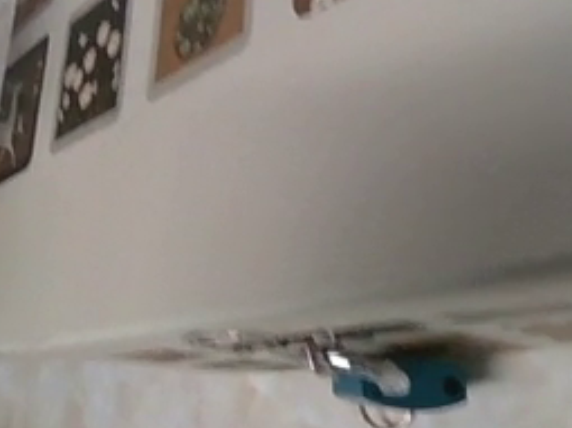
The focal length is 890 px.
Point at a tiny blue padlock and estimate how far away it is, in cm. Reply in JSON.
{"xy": [436, 379], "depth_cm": 19.7}
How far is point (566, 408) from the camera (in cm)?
18.5
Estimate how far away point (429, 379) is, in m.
0.196
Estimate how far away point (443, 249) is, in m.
0.108
